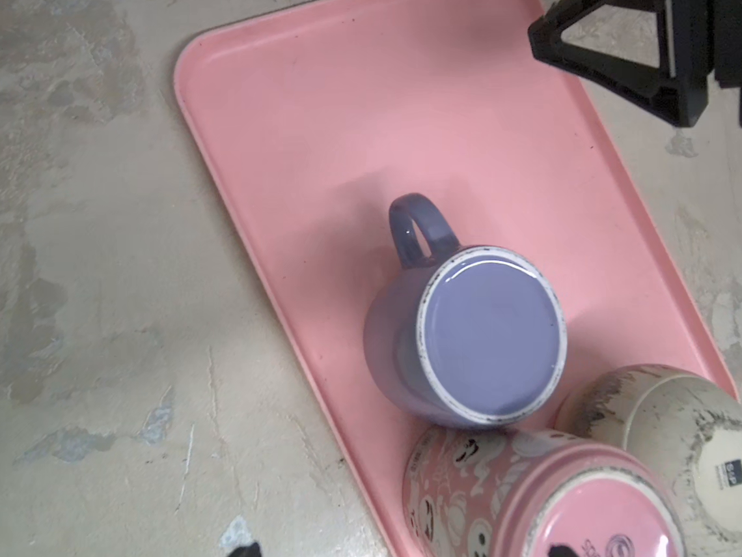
To bring the pink patterned mug near (x=601, y=551) horizontally closer to the purple mug near (x=487, y=335), is moving it rightward in the image the wrong way?
A. no B. yes
B
A crop window starts centred on the image; to bring it closer to the purple mug near (x=487, y=335), should it slide left or right?
A. right B. left
A
If a scanner read this picture from top to bottom, which of the cream speckled mug near (x=703, y=436) or the purple mug near (x=487, y=335) would get scanned last?
A. the cream speckled mug B. the purple mug
A
